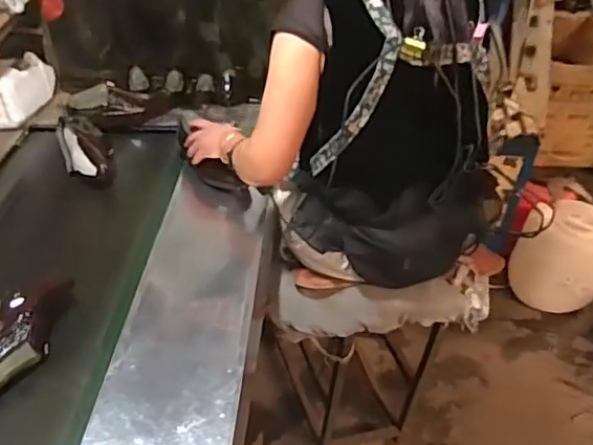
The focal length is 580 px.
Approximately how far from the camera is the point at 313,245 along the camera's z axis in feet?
4.229

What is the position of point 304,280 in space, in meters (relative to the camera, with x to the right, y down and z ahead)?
(0.016, 0.146, 1.395)

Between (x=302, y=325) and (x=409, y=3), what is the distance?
2.229 feet

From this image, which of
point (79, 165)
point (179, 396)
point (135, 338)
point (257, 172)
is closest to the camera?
point (179, 396)

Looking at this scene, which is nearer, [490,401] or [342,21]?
[342,21]

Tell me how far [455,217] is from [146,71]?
5.724 feet

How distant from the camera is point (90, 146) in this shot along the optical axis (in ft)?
6.065

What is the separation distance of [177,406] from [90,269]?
0.535 metres

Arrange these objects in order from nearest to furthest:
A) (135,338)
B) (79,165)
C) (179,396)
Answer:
1. (179,396)
2. (135,338)
3. (79,165)

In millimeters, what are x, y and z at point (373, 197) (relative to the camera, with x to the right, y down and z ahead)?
(149, -38, 1190)

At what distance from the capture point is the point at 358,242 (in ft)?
4.153

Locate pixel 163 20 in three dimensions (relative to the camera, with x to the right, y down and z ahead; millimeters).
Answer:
(-482, -694, 2273)

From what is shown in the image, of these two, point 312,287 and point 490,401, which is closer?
point 312,287

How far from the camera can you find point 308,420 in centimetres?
200.4

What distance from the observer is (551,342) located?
2264 millimetres

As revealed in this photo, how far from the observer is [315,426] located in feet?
6.465

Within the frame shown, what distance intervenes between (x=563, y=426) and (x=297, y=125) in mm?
1497

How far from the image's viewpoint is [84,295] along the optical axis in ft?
4.159

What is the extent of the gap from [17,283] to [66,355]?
0.424 metres

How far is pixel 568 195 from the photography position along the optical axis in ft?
8.575

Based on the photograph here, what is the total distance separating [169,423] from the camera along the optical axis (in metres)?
0.902

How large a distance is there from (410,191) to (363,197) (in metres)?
0.092
